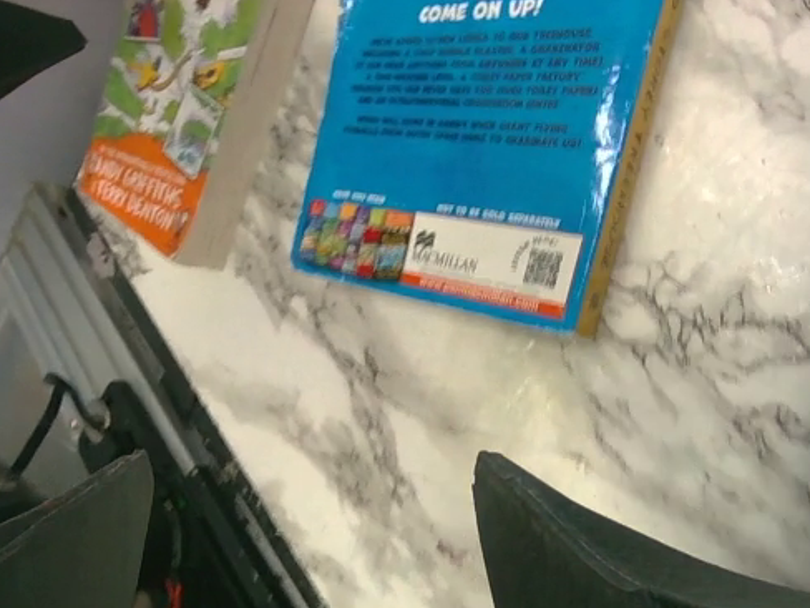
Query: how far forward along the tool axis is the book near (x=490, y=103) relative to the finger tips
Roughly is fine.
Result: 15cm
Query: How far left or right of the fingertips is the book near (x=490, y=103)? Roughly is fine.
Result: Right 6cm
